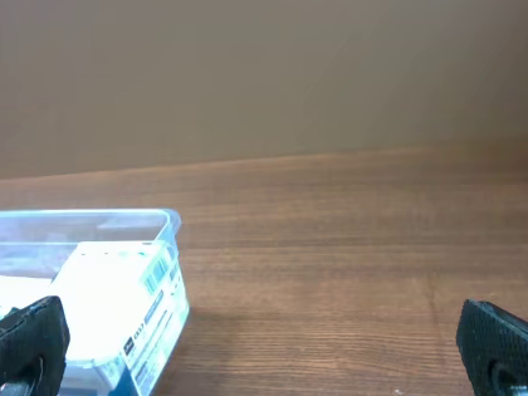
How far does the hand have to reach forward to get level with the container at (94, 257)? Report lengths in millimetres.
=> 193 millimetres
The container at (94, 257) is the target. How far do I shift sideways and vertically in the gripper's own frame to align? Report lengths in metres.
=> Left: 0.144 metres, down: 0.128 metres
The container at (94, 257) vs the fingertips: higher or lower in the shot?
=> Higher
